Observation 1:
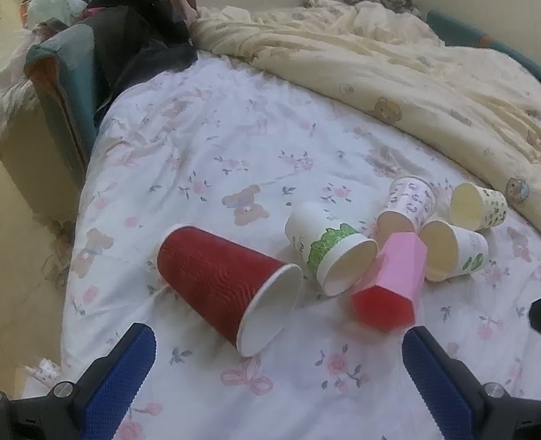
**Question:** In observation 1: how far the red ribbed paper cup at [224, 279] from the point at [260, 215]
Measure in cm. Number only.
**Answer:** 16

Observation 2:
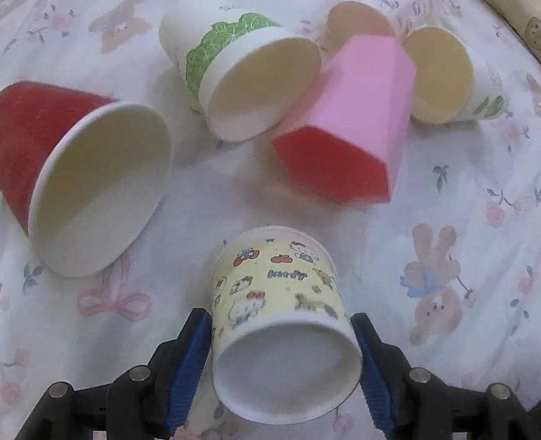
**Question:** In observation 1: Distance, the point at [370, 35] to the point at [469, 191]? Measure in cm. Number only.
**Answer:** 89

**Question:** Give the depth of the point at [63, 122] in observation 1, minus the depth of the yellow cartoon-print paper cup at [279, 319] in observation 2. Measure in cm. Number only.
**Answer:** 30

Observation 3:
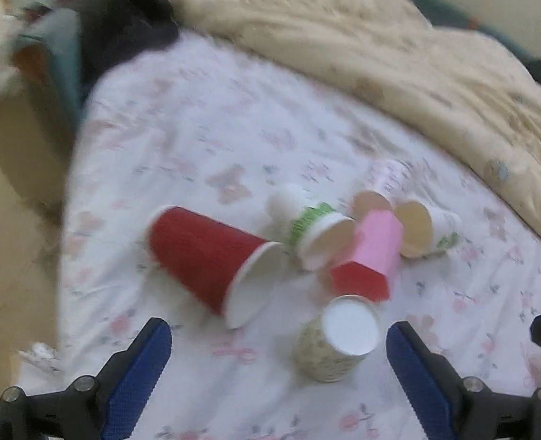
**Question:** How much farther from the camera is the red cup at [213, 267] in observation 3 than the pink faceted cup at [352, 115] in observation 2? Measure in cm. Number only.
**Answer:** 11

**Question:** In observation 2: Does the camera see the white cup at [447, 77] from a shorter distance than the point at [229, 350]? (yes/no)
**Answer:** no

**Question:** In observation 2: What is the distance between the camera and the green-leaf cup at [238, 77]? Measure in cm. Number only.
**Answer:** 12

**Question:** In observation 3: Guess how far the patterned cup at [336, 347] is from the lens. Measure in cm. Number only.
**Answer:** 20

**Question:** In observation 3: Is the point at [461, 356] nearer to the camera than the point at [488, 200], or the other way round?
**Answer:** point at [461, 356]

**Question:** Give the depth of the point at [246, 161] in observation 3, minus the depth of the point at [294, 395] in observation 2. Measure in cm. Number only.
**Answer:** 32

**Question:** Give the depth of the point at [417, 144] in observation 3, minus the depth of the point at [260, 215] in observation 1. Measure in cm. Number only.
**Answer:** 10

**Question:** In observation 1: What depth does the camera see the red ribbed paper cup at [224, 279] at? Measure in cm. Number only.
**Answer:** 22

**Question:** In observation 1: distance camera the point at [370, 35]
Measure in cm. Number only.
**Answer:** 91

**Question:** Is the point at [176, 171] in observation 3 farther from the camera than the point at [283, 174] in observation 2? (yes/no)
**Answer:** yes

